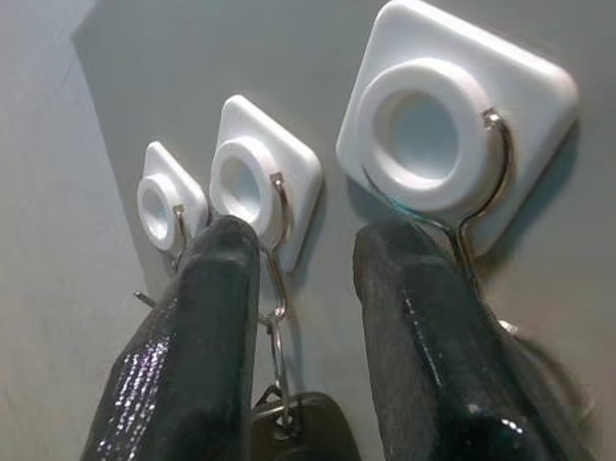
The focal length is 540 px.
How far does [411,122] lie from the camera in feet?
0.36

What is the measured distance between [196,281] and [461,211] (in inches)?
2.28

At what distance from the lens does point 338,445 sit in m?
0.15

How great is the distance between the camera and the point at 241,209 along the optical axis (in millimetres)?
162

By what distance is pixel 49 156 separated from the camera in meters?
0.32

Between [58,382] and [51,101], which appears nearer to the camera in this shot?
[51,101]

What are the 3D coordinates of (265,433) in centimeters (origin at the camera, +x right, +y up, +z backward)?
(-1.2, -5.7, -15.0)

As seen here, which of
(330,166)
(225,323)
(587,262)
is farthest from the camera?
(330,166)

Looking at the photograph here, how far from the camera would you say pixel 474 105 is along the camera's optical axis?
9.7 centimetres

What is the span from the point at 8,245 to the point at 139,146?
32.4 cm

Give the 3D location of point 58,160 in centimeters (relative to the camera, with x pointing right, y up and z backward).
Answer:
(-15.0, 4.2, -30.8)

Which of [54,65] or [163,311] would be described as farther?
[54,65]

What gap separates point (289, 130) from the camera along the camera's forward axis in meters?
0.15

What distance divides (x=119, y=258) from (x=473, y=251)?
202mm

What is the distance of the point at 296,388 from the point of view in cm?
17.2

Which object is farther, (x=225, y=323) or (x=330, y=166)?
(x=330, y=166)

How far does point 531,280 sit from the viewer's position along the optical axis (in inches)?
4.17

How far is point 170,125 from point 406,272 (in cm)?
14.6

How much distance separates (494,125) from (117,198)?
7.85 inches

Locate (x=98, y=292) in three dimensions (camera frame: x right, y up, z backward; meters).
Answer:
(-0.123, -0.036, -0.305)

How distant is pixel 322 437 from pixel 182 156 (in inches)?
4.30

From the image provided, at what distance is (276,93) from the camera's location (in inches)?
5.79

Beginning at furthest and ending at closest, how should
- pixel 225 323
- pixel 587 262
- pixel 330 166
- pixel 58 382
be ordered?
pixel 58 382 > pixel 330 166 > pixel 587 262 > pixel 225 323
